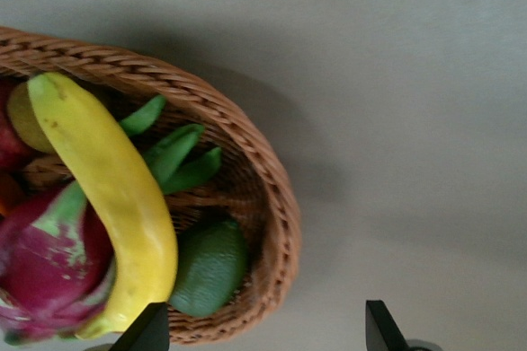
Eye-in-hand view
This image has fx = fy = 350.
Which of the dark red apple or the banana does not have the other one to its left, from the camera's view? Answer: The dark red apple
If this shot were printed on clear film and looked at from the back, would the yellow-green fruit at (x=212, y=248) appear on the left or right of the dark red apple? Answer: Left
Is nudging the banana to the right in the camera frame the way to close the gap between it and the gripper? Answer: Yes
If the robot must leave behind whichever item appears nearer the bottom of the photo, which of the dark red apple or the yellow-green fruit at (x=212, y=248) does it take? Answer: The dark red apple
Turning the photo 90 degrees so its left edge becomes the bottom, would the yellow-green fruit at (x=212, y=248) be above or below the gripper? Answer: Below
